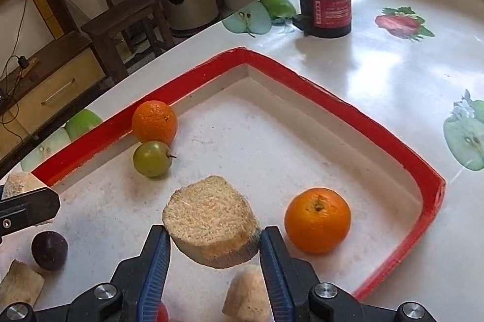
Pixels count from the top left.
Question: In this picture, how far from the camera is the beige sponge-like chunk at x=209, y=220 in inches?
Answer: Roughly 4.5in.

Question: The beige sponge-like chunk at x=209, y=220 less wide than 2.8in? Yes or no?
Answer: Yes.

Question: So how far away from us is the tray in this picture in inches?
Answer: Roughly 9.0in.

